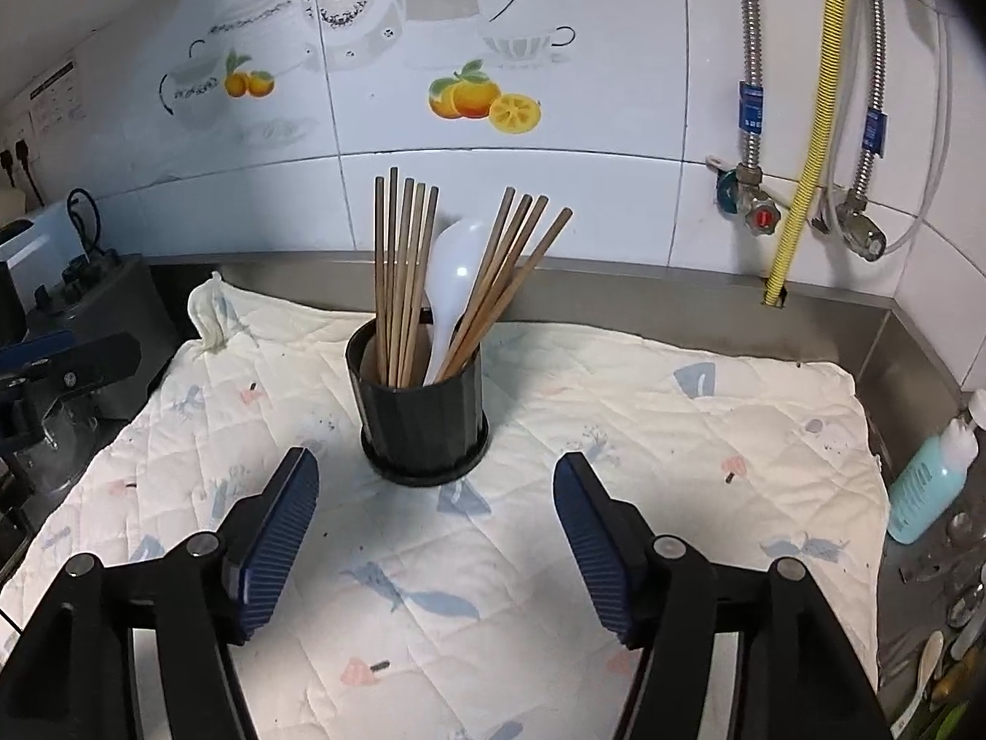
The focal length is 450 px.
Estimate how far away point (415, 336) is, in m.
0.37
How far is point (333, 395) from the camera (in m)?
0.46
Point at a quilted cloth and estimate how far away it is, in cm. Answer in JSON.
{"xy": [432, 640], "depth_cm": 25.1}
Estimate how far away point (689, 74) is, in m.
0.29
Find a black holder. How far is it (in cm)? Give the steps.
Pixel: (424, 436)
Edges: (358, 408), (481, 392)
Size in pixels = sqrt((481 - 358)^2 + (408 - 392)^2) = 124 px
True size ≈ 9.5 cm
Depth = focal length * true size / size in pixels = 450 * 9.5 / 124 = 34.5 cm
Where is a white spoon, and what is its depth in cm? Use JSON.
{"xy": [457, 252], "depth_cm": 37.0}
